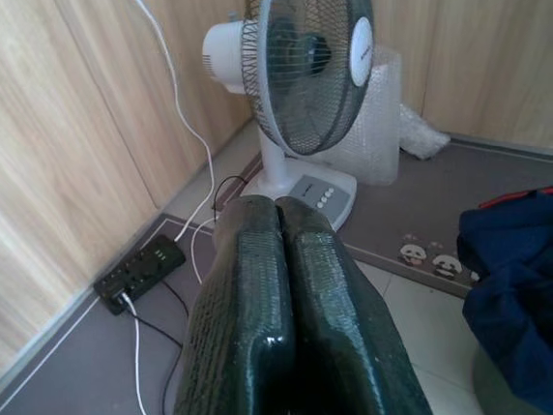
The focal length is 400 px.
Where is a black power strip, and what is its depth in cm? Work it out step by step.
Position in the image: (141, 270)
Edge pixels: (103, 300), (175, 243)
Span in the image = √((175 - 103)² + (300 - 243)²) = 92 px
Physical span ≈ 19.4 cm
Distance = focal length × physical span / span in the image = 400 × 19.4 / 92 = 84.3 cm
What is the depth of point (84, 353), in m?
0.779
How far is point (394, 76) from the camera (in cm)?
81.6
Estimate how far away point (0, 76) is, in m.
0.604
